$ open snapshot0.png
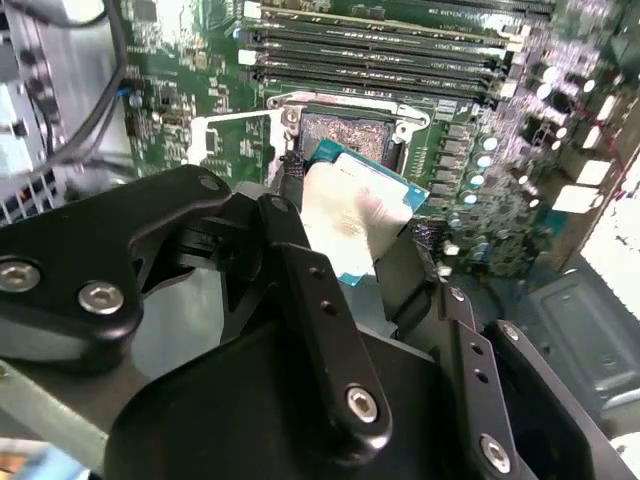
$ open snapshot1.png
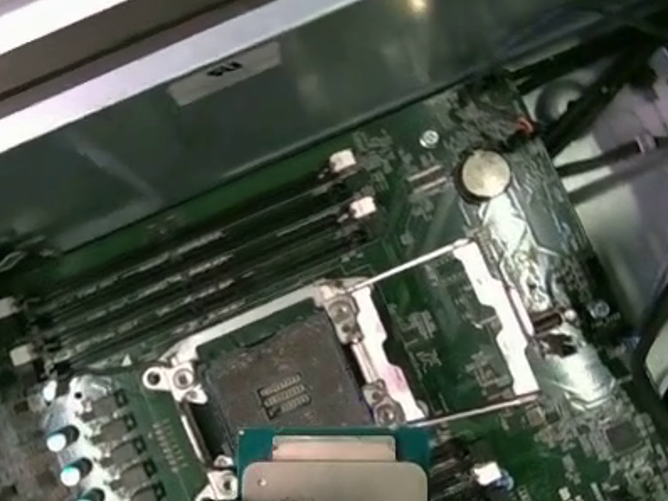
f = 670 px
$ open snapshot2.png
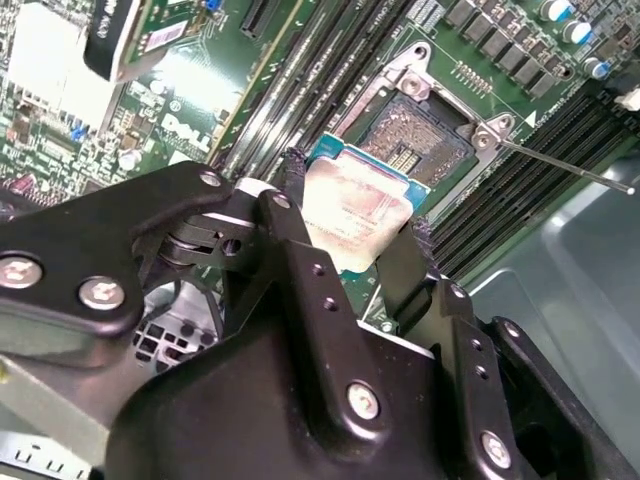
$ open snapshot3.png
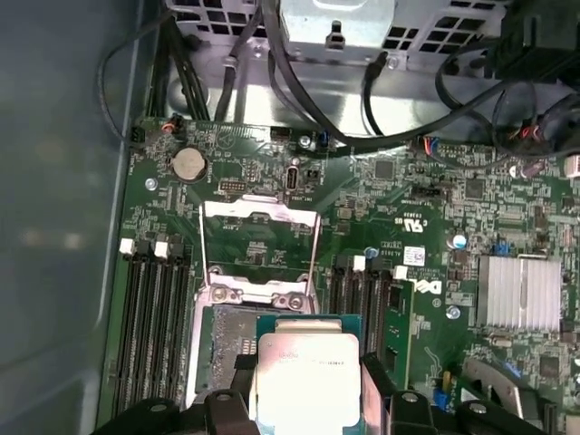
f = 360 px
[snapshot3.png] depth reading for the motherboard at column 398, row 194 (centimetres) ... 23
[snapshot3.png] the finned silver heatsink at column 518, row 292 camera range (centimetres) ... 21
